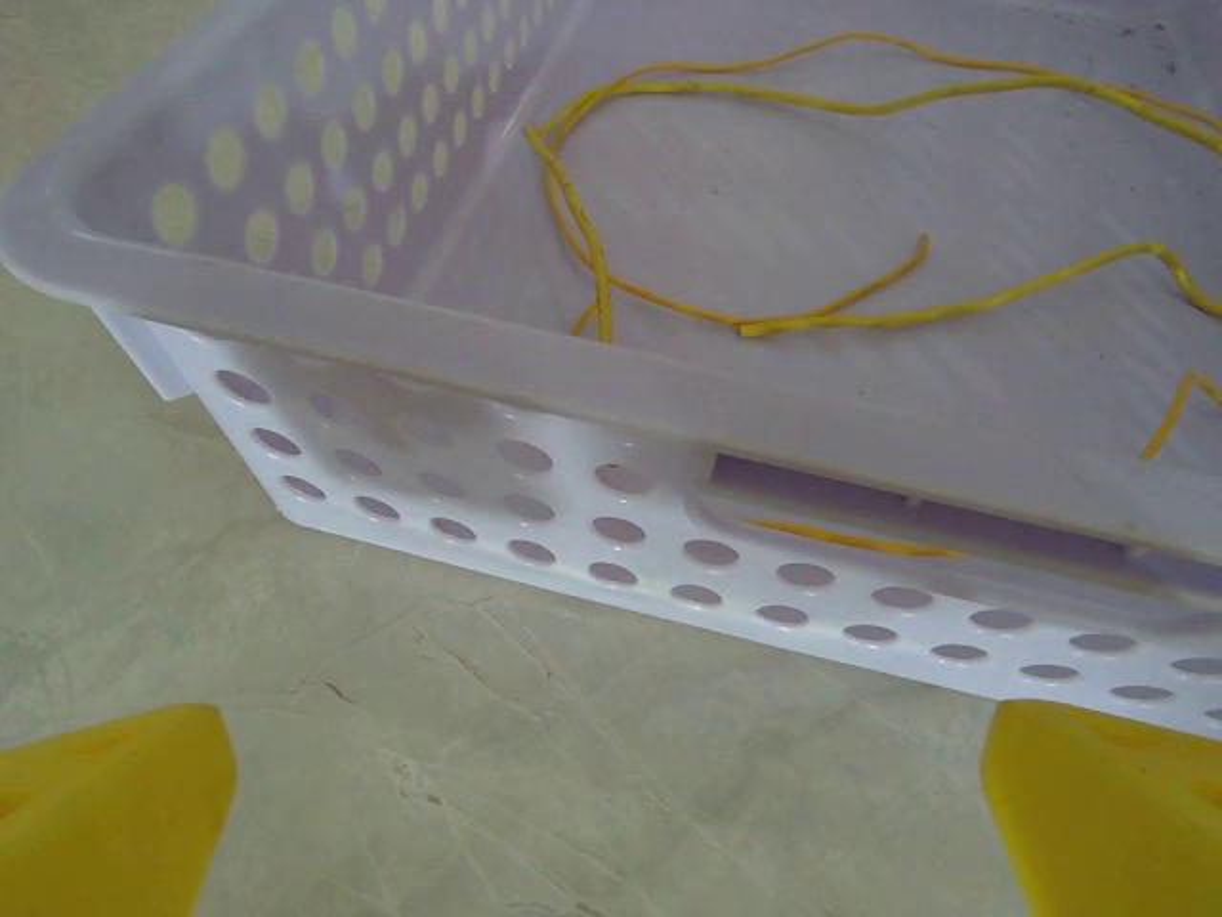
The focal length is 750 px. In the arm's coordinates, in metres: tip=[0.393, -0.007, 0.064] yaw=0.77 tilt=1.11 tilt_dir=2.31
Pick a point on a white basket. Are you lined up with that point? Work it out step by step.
White basket: at (319, 172)
Going straight down, the gripper lands at: (589, 826)
Offset right in the image ≈ -0.057 m
Offset up in the image ≈ 0.105 m
Image right, in the arm's axes = (cos(yaw), sin(yaw)) = (cos(0.77), sin(0.77)) = (0.718, 0.696)
Image up, in the arm's axes = (-sin(yaw), cos(yaw)) = (-0.696, 0.718)
Move = offset right · image right + offset up · image up = -0.057 · (0.718, 0.696) + 0.105 · (-0.696, 0.718) = (-0.114, 0.036) m
New position = tip + move = (0.393, -0.007) + (-0.114, 0.036) = (0.279, 0.029) m
Distance to move = √((-0.114)² + 0.036²) = 0.120 m
Lined up (within 0.02 m)? 0.120 ≥ 0.02, so no
